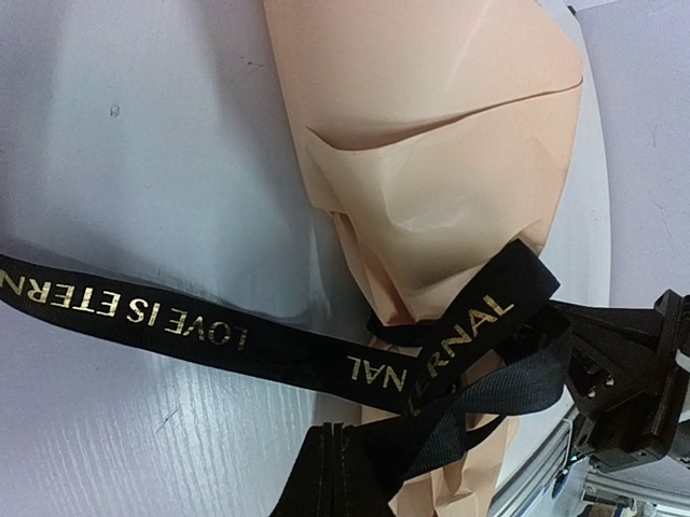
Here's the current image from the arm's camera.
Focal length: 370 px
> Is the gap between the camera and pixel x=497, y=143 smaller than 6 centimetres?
no
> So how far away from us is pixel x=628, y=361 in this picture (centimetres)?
around 13.8 centimetres
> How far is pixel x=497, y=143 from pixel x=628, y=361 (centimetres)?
around 13.7 centimetres
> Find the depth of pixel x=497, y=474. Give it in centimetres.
around 15.0 centimetres
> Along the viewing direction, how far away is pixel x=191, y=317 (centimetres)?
around 12.7 centimetres
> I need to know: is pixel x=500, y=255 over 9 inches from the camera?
no
